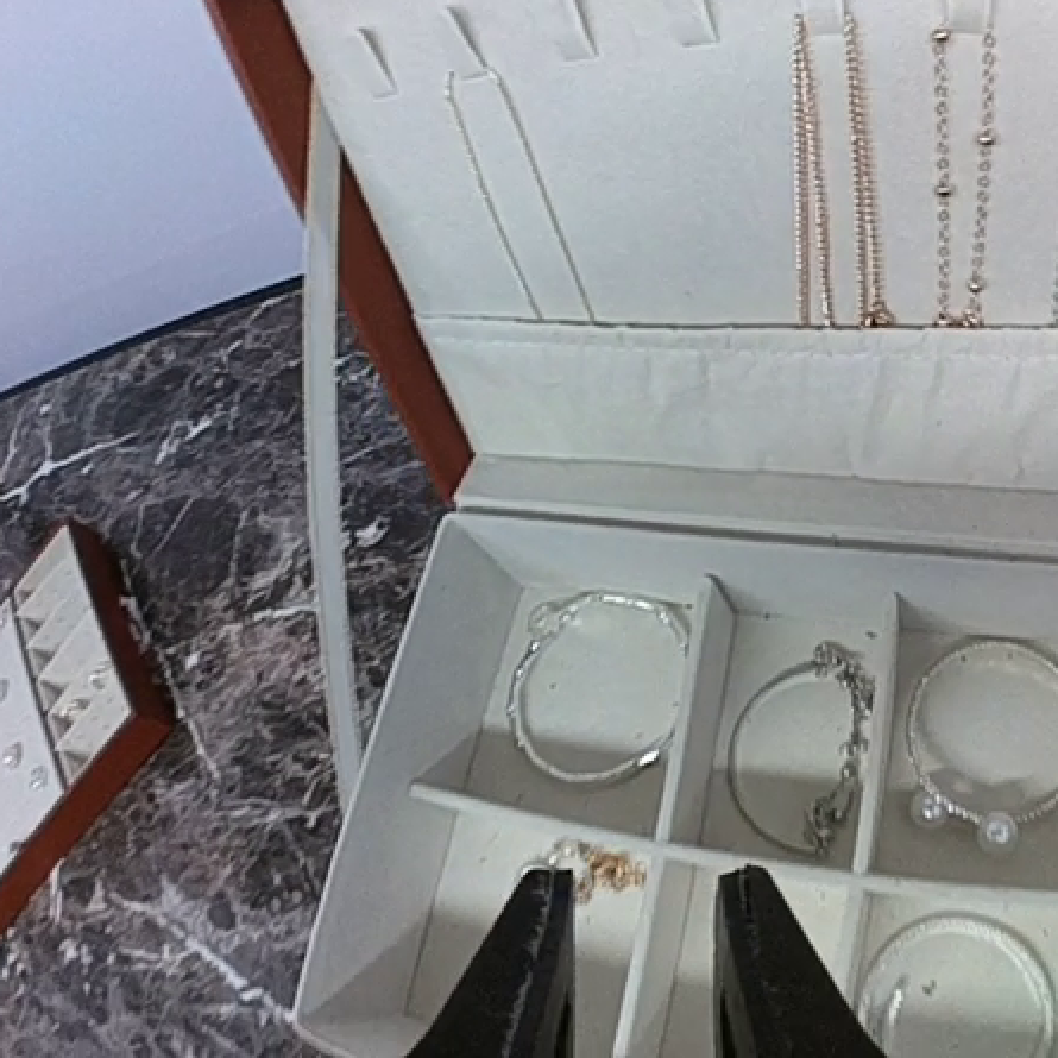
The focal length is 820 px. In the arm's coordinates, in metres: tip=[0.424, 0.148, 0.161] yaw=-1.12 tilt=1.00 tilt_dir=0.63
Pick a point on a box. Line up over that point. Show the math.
Box: at (555, 101)
Where the gripper would land: (781, 911)
Offset right in the image ~ -0.014 m
Offset up in the image ~ 0.149 m
Image right, in the arm's axes = (cos(yaw), sin(yaw)) = (cos(-1.12), sin(-1.12)) = (0.436, -0.900)
Image up, in the arm's axes = (-sin(yaw), cos(yaw)) = (0.900, 0.436)
Move = offset right * image right + offset up * image up = -0.014 * (0.436, -0.900) + 0.149 * (0.900, 0.436) = (0.128, 0.078) m
Goal = tip + move = (0.424, 0.148) + (0.128, 0.078) = (0.552, 0.226) m
Distance to move = sqrt(0.128**2 + 0.078**2) = 0.150 m
Lined up before the move (within 0.02 m)? 0.150 >= 0.02, so no
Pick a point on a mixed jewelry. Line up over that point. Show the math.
Mixed jewelry: at (823, 819)
Where the gripper would land: (781, 911)
Offset right in the image ~ 0.014 m
Offset up in the image ~ 0.027 m
Image right, in the arm's axes = (cos(yaw), sin(yaw)) = (cos(-1.12), sin(-1.12)) = (0.436, -0.900)
Image up, in the arm's axes = (-sin(yaw), cos(yaw)) = (0.900, 0.436)
Move = offset right * image right + offset up * image up = 0.014 * (0.436, -0.900) + 0.027 * (0.900, 0.436) = (0.030, -0.001) m
Goal = tip + move = (0.424, 0.148) + (0.030, -0.001) = (0.454, 0.147) m
Distance to move = sqrt(0.030**2 + (-0.001)**2) = 0.030 m
Lined up before the move (within 0.02 m)? 0.030 >= 0.02, so no
